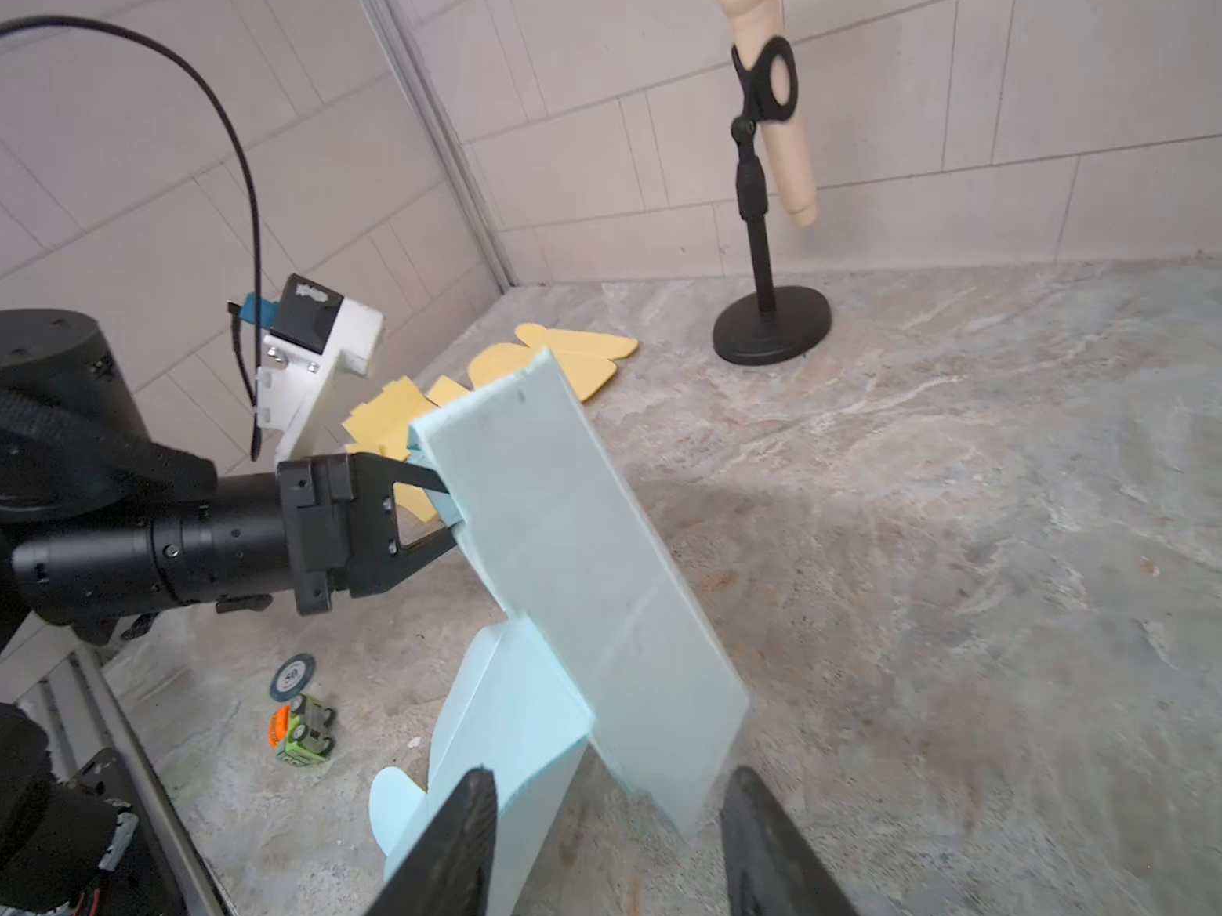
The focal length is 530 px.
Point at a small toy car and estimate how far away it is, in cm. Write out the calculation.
Location: (299, 737)
Edges: (273, 716), (332, 747)
Size in the image = √((332 - 273)² + (747 - 716)²) = 67 px
True size ≈ 4.8 cm
Distance from the camera = focal length × true size / size in the image = 530 × 4.8 / 67 = 38.0 cm
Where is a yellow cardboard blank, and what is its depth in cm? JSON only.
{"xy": [618, 349], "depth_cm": 61.5}
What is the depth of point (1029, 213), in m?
0.478
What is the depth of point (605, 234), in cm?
75.7
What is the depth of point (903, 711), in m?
0.278
